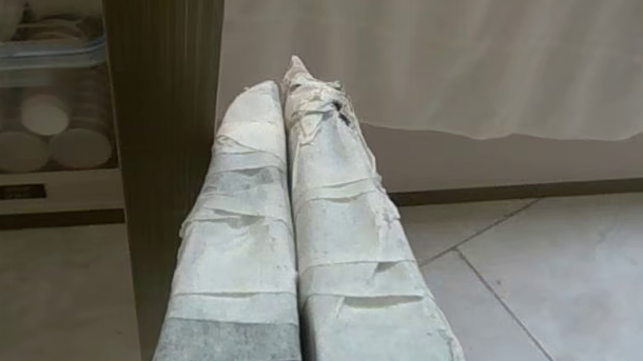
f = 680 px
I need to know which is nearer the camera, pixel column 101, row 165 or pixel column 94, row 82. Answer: pixel column 94, row 82
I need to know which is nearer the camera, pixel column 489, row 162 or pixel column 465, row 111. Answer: pixel column 465, row 111
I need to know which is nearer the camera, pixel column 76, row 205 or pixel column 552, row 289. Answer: pixel column 76, row 205
